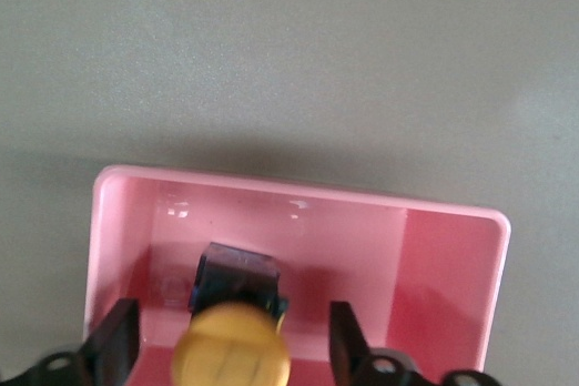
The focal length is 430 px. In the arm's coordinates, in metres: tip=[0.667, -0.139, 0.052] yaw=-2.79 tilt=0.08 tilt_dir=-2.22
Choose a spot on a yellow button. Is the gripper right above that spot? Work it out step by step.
Yellow button: pixel (231, 363)
Going straight down, the gripper lands at: (237, 319)
Error right in the image ≈ -0.003 m
Error up in the image ≈ -0.001 m
Image right, in the arm's axes = (cos(yaw), sin(yaw)) = (cos(-2.79), sin(-2.79)) = (-0.939, -0.344)
Image up, in the arm's axes = (-sin(yaw), cos(yaw)) = (0.344, -0.939)
Move = error right · image right + error up · image up = -0.003 · (-0.939, -0.344) + (-0.001) · (0.344, -0.939) = (0.002, 0.002) m
Goal = tip + move = (0.667, -0.139) + (0.002, 0.002) = (0.669, -0.137) m
Distance to move = √(0.002² + 0.002²) = 0.003 m
Lined up (within 0.02 m)? 0.003 < 0.02, so yes
